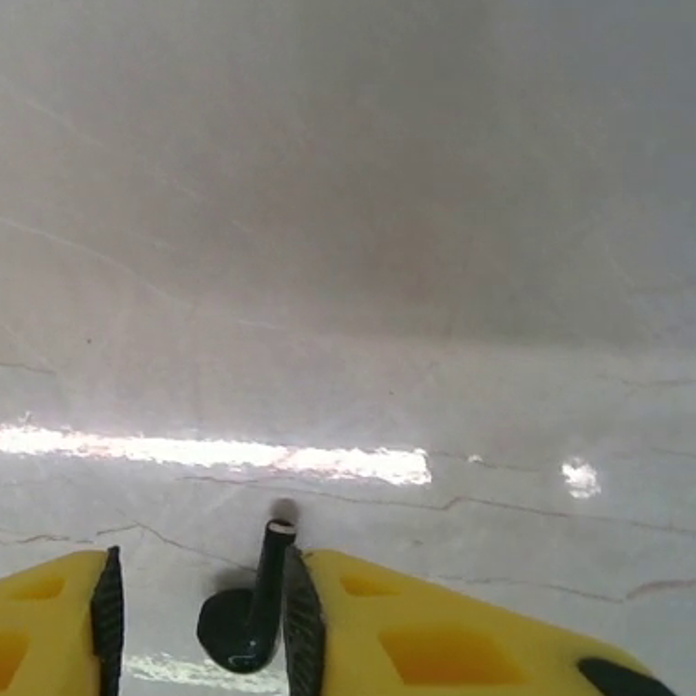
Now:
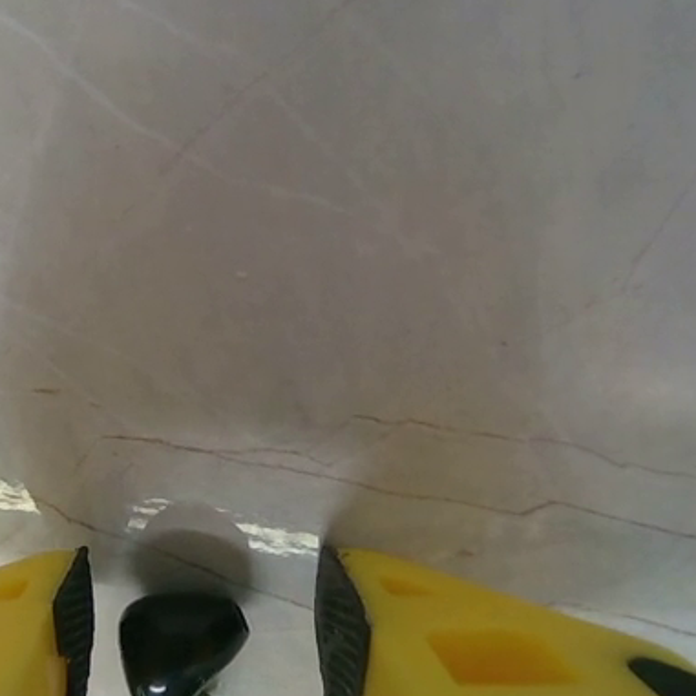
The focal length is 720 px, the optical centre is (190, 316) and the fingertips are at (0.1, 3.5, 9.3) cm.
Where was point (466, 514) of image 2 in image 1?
[407, 512]
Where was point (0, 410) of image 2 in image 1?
[118, 467]
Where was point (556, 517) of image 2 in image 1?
[466, 509]
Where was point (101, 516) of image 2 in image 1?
[183, 535]
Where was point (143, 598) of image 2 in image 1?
[213, 591]
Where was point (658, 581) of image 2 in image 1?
[555, 554]
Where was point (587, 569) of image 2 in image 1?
[503, 548]
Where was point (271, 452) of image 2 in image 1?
[277, 479]
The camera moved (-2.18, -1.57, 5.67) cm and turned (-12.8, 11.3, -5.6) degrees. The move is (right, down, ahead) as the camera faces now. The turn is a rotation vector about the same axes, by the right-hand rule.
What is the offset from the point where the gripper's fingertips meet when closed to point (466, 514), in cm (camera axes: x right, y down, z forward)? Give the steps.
Same point in image 1: (407, 512)
Lens distortion: small
With the camera's turn undone = (407, 512) rotated by (12.8, -11.3, 5.6) degrees = (243, 354)
Shift in x = 243 - 466 = -223 px
Pixels from centre = 243 - 190 = 53 px
Depth = (focal length * move right - pixels from centre * move ahead) / shift = (720 * (-2.18) - 53 * 5.67) / (-223) = (-1569.6 - 300.51) / (-223) = -1870.11 / (-223) = 8.4 cm
Right of the camera = (x - centre x) * depth / focal length = (466 - 190) * 8.4 / 720 = 3.2 cm
Down from the camera = (y - centre y) * depth / focal length = (514 - 316) * 8.4 / 720 = 2.3 cm
Offset = (right, down, depth) - fingertips = (3.2, 2.3, 8.4) - (0.1, 3.5, 9.3) = (3.1, -1.2, -0.9) cm
Between the fingers? maybe
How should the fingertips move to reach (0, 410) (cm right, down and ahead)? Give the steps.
Same point in image 1: (118, 467)
Lens distortion: small
With the camera's turn undone = (118, 467) rotated by (12.8, -11.3, 5.6) degrees = (-35, 292)
Shift in y = 292 - 410 = -118 px
Pixels from centre = 292 - 316 = -24 px
Depth = (focal length * move down - pixels from centre * move ahead) / shift = (720 * (-1.57) - (-24) * 5.67) / (-118) = (-1130.4 - (-136.08)) / (-118) = -994.32 / (-118) = 8.4 cm
Right of the camera = (x - centre x) * depth / focal length = (0 - 190) * 8.4 / 720 = -2.2 cm
Down from the camera = (y - centre y) * depth / focal length = (410 - 316) * 8.4 / 720 = 1.1 cm
Offset = (right, down, depth) - fingertips = (-2.2, 1.1, 8.4) - (0.1, 3.5, 9.3) = (-2.3, -2.4, -0.9) cm
Between the fingers? no
